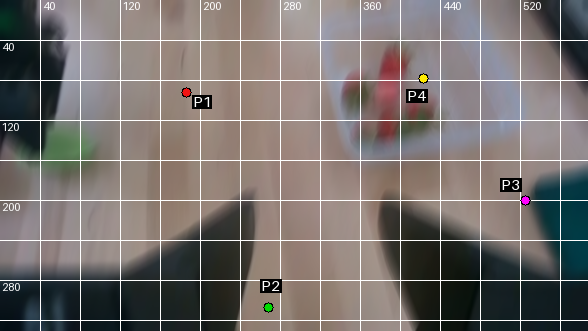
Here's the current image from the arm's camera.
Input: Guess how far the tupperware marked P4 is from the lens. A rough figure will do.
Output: Estimated at 36 cm.
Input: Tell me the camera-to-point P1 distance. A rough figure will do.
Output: Estimated at 38 cm.
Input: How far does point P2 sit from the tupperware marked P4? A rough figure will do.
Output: My estimate is 31 cm.
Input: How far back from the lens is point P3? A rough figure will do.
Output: Roughly 30 cm.
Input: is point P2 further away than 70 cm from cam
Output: Nope.
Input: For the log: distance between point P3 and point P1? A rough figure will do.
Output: Somewhere around 40 cm.
